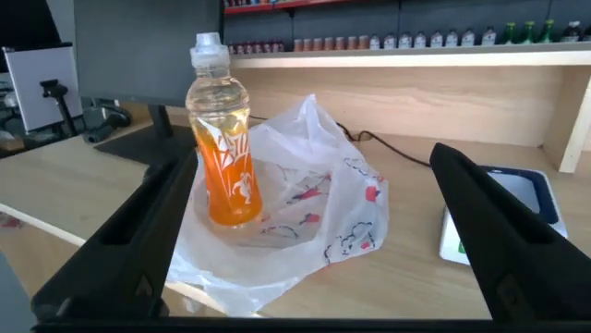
Q: Say which is nearer to the lens: the spot at (533, 29) or the spot at (90, 218).
A: the spot at (90, 218)
Q: Does the camera see the spot at (301, 251) at a greater distance than the spot at (119, 40)?
A: no
Q: Quick one: the spot at (451, 59) nearer the lens than the spot at (553, 289)?
A: no
Q: How far back from the lens is the spot at (527, 37), in cm? No need to be exact.
A: 170 centimetres
